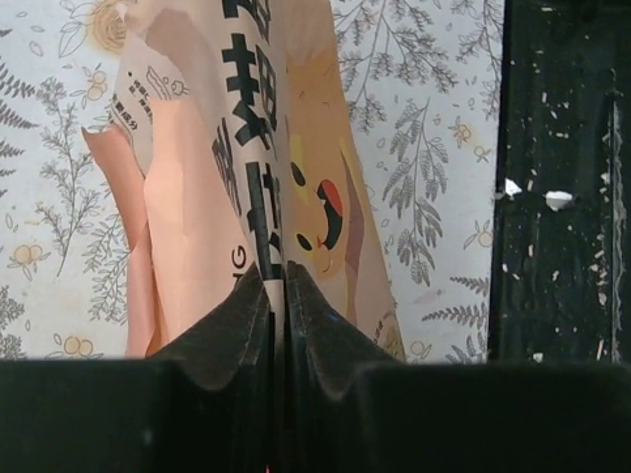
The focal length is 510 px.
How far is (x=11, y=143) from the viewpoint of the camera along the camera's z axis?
0.296 m

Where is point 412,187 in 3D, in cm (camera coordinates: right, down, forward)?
(5.6, -2.9, 30.1)

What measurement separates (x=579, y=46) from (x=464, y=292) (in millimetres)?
170

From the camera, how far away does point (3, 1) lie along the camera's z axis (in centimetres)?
30.7

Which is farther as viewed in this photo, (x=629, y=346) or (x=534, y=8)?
(x=534, y=8)

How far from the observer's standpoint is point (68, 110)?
300 mm

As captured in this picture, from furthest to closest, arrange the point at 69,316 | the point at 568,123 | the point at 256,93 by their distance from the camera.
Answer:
the point at 568,123 > the point at 69,316 > the point at 256,93

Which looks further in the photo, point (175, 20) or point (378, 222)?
point (378, 222)

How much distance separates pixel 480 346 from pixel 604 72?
183mm

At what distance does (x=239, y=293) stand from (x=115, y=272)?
0.200 meters

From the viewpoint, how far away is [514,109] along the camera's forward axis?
0.314m

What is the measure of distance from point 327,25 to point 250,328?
0.468ft

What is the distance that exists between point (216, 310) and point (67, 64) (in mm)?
269

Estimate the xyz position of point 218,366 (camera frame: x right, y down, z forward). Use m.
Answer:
(-0.014, 0.019, 0.077)

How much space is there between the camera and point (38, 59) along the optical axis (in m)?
0.303

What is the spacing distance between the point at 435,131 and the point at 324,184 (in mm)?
131

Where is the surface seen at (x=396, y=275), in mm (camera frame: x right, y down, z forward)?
(45, 22, 295)

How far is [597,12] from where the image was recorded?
1.045 feet

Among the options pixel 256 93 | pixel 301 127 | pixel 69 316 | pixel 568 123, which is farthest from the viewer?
pixel 568 123

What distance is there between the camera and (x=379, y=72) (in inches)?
12.17

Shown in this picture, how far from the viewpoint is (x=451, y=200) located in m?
0.301

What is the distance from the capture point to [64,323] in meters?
0.285

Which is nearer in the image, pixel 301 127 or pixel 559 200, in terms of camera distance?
pixel 301 127
